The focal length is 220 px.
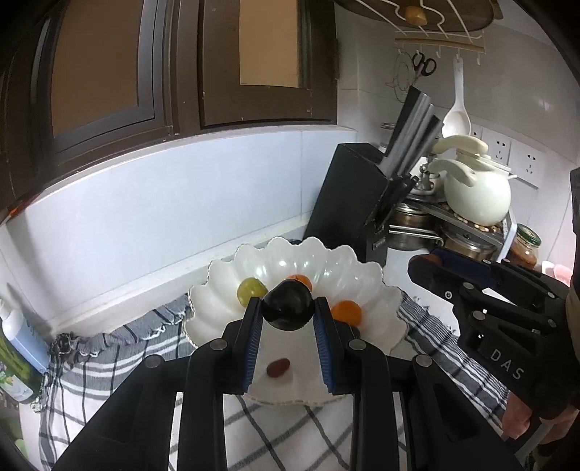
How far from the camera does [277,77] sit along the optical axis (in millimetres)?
383

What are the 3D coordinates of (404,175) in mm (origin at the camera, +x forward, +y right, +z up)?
(293, 179, 107)

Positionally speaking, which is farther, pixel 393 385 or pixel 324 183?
pixel 324 183

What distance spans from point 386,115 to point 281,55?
0.324 metres

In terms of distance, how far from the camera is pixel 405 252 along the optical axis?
0.471 meters

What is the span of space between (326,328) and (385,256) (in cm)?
36.6

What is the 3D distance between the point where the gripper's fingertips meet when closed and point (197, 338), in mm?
165

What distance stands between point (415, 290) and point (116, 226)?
1.699 feet

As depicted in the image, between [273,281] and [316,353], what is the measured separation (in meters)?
0.147

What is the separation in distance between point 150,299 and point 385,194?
1.346 feet

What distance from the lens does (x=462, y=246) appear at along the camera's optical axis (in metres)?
0.357

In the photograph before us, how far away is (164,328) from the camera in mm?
298

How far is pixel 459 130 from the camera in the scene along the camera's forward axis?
31.5 centimetres

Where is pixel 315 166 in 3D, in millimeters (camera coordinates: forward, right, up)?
(458, 61, 173)

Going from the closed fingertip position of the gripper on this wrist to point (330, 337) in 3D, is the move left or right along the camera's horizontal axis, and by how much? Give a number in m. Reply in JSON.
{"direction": "right", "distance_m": 0.018}

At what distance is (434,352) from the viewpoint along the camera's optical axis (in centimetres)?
25.0

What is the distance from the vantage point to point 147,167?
0.835 ft

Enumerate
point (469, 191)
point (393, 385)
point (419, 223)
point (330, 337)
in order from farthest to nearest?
point (419, 223) → point (469, 191) → point (330, 337) → point (393, 385)

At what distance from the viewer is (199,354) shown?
2.75 inches

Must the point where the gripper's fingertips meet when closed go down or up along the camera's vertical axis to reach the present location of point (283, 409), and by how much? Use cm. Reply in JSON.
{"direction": "down", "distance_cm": 15.5}

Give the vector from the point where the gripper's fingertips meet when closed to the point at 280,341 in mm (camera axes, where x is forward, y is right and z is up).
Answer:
(158, -9, -96)

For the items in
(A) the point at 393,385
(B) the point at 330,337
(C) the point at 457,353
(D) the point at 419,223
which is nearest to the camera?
(A) the point at 393,385

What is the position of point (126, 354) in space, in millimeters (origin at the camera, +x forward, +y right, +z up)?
(247, -248, -167)

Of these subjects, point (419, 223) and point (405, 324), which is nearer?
point (405, 324)

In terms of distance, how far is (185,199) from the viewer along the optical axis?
0.316 meters

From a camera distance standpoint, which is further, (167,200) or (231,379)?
(167,200)

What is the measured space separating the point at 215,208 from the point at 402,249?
414mm
